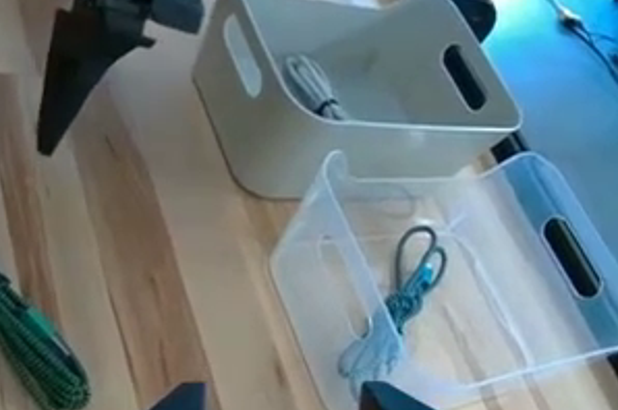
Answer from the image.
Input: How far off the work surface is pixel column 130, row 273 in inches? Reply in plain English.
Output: It's 0.0 inches up.
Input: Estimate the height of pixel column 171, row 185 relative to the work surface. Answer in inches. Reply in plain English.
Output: It's 0.0 inches up.
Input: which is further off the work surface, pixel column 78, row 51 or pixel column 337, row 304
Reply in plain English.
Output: It's pixel column 78, row 51.
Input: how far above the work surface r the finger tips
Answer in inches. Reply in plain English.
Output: The tips are 8.2 inches up.
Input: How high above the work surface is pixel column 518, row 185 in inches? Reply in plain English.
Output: Its height is 2.5 inches.
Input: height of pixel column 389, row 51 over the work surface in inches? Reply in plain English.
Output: It's 1.1 inches up.
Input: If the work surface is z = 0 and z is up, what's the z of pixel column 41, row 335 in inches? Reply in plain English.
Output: Its height is 0.6 inches.
